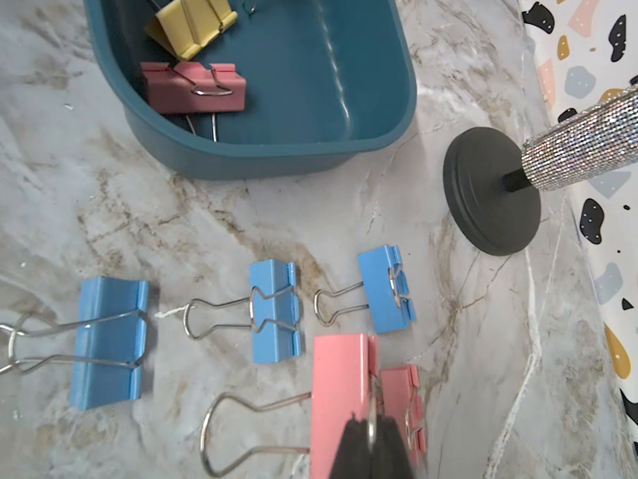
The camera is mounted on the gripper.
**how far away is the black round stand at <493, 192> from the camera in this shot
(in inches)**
11.8in

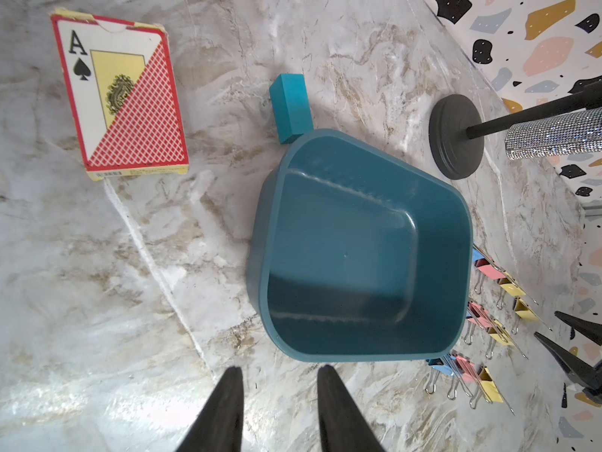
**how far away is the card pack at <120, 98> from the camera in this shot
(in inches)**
6.5in

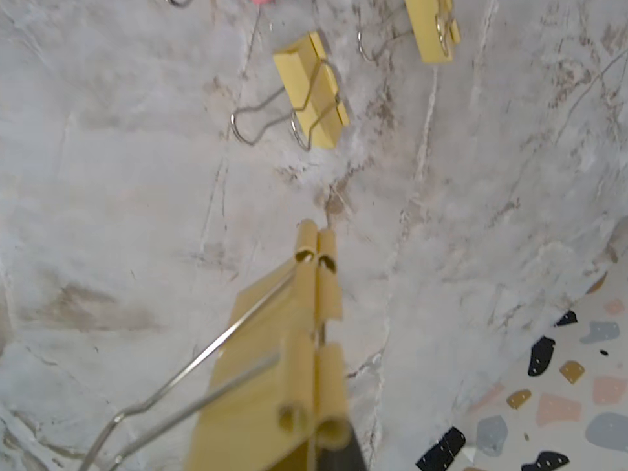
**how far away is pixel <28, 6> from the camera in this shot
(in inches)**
6.7in

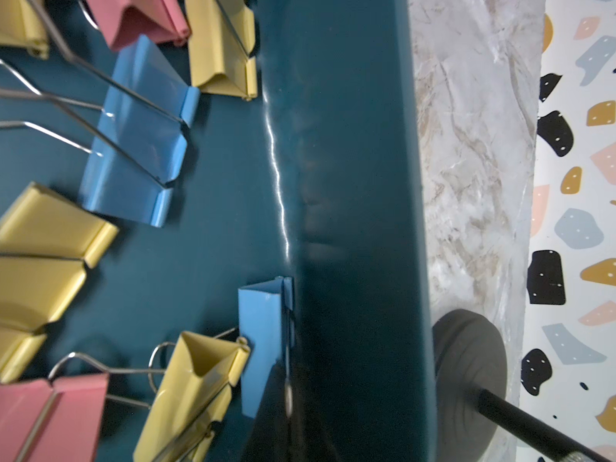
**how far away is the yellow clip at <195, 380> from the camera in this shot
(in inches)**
3.1in

